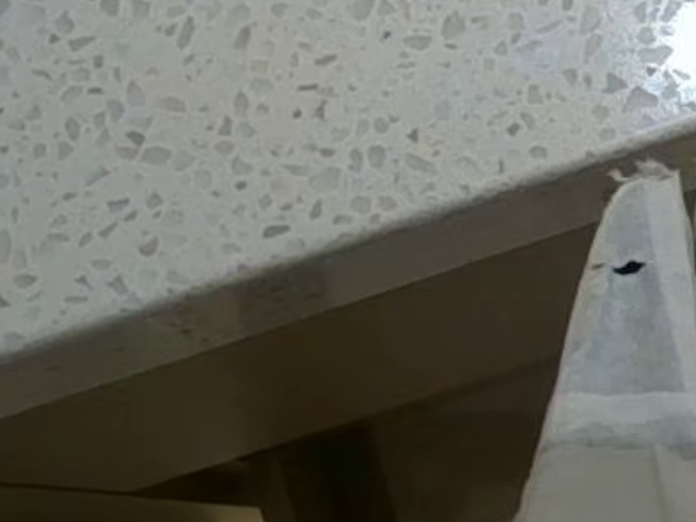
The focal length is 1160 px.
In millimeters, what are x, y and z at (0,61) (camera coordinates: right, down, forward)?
(-63, -37, 231)

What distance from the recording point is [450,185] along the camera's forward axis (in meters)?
0.20

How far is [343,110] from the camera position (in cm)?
21.2

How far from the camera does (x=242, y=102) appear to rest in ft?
0.71

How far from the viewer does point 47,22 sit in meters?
0.23

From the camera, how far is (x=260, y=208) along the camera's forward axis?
0.21 meters

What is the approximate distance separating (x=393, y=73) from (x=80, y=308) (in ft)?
0.23

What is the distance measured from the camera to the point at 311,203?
0.21 meters

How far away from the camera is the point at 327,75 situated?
0.703ft

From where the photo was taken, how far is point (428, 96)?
20.9 cm

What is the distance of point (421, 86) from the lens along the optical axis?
0.21m

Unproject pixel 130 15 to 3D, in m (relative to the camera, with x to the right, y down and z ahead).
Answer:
(-0.039, -0.046, 0.227)

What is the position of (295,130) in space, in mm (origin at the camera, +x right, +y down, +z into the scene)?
(-9, -23, 214)
